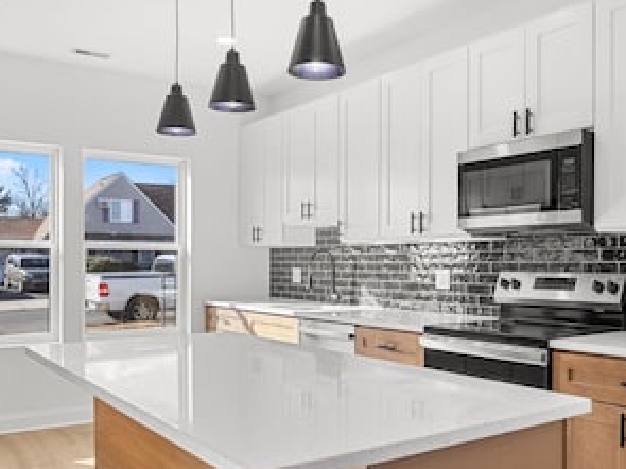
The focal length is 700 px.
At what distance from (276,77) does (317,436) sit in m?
4.63

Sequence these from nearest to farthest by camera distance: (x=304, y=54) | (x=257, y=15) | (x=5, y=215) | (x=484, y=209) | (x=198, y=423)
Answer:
(x=198, y=423) < (x=304, y=54) < (x=484, y=209) < (x=257, y=15) < (x=5, y=215)

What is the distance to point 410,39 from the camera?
464 cm

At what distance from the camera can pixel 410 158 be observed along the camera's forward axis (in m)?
4.12

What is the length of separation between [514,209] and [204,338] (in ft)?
5.25

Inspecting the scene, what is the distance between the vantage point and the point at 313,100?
5.32m

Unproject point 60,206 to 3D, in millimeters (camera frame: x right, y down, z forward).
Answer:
(-1863, -199, 5214)

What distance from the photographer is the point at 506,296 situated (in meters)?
3.77

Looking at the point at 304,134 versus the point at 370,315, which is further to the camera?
the point at 304,134

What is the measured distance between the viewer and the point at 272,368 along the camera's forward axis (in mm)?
2123

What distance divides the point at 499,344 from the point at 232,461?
2140 millimetres

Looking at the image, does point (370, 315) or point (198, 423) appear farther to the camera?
point (370, 315)

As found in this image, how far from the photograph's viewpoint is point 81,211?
5.27m

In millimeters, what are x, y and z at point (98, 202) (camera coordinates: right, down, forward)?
(-1649, -241, 5433)

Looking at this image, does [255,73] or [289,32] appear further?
[255,73]

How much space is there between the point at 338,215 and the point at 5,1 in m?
2.35

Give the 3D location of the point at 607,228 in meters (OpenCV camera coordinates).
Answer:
(1.29, -0.03, 3.02)

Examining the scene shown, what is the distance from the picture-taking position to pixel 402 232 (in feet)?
13.7

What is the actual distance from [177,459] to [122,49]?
140 inches

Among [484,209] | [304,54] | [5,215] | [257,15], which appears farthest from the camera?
[5,215]

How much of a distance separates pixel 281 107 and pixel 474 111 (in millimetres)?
2618

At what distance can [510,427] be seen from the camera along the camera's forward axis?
1388 mm

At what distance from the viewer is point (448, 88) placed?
3.84 metres
